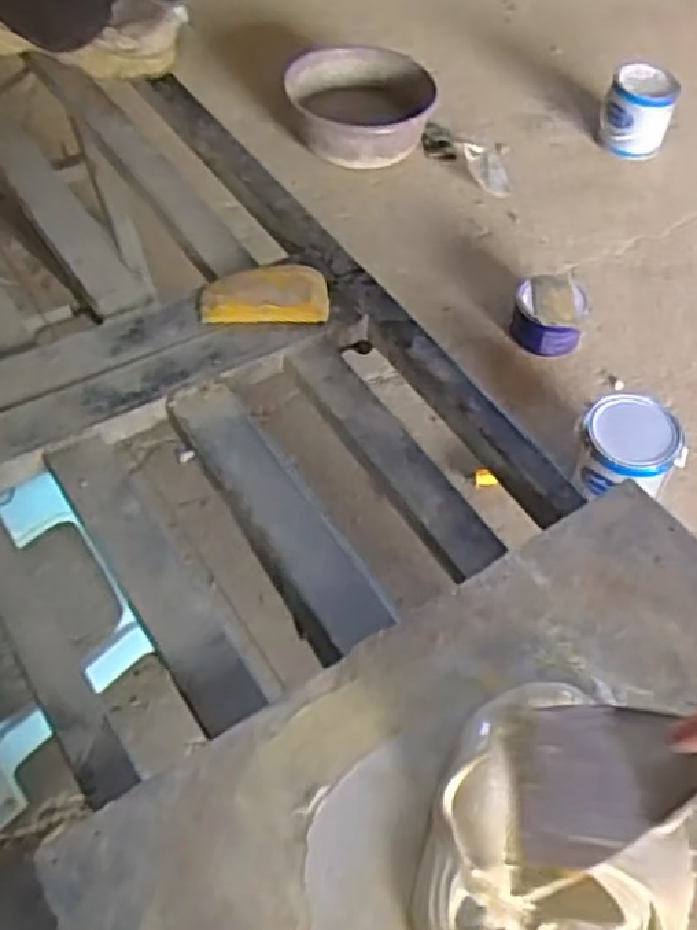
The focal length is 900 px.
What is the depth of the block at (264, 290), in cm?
73.9
